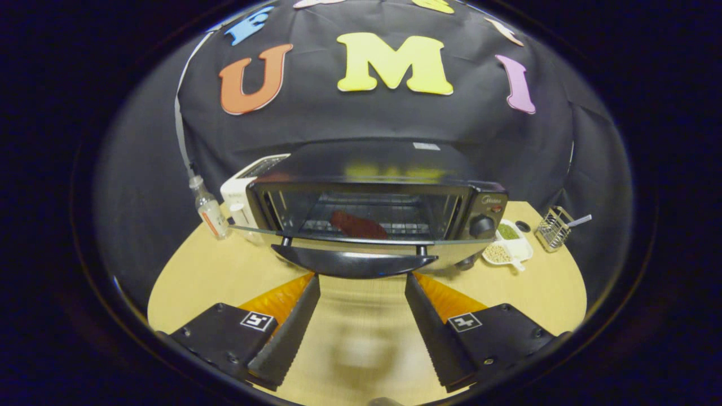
In camera coordinates, the oven at (375, 211) has a depth of 40.1 cm.
As the crow flies, the spot at (345, 180) to the oven at (375, 211) is 21.1 cm.
When the spot at (277, 207) and the spot at (345, 180) are compared by distance to the camera, the closer is the spot at (345, 180).
Between the spot at (497, 230) and the spot at (362, 186), the greater distance from the camera belongs to the spot at (497, 230).
By my estimate, the spot at (250, 115) is 44.8 cm from the camera.
From the lens, the spot at (346, 152) is about 30.3 cm away.
The distance of the spot at (497, 230) from the spot at (277, 207) is about 47.1 cm.
